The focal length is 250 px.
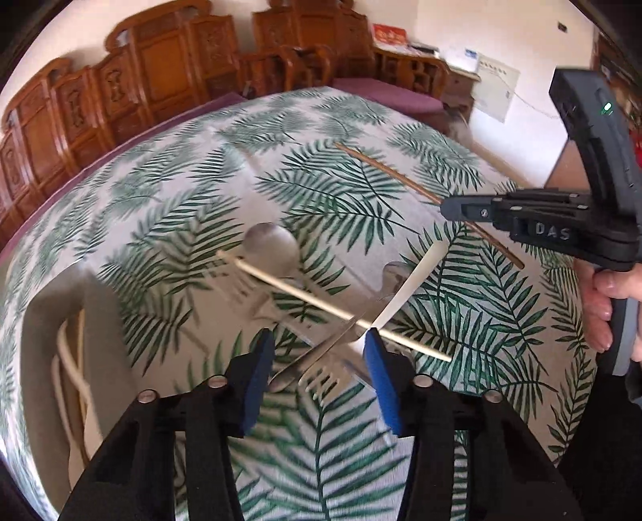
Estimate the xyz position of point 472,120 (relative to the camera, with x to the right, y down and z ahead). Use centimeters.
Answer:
(106.2, -107.3, 124.1)

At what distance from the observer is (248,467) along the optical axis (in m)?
0.112

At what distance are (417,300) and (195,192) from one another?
0.877ft

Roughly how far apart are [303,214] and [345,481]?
22.2cm

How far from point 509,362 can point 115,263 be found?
38.5cm

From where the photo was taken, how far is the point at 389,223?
0.747 feet

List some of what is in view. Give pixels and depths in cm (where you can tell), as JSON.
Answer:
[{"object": "white-handled utensil", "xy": [413, 285]}, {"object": "pale chopstick", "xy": [321, 305], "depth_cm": 17.3}, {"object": "large spoon", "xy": [268, 245], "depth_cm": 19.4}, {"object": "brown chopstick", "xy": [385, 168]}, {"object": "fork", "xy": [339, 372], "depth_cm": 15.0}, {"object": "grey utensil tray", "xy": [52, 321]}]

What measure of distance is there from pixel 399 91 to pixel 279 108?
33.22 inches

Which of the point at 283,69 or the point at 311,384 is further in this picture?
the point at 283,69

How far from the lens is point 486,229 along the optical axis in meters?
0.229

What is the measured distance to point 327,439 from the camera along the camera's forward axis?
0.125m

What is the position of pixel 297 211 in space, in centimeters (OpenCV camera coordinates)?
(-2.2, -5.9, 23.5)

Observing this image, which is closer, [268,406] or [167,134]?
[268,406]

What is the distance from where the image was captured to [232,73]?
2.684 feet

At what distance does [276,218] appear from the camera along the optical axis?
230mm

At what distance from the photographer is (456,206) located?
0.159 m

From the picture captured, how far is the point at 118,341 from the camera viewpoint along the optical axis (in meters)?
0.142

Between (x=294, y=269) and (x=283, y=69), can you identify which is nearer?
(x=294, y=269)
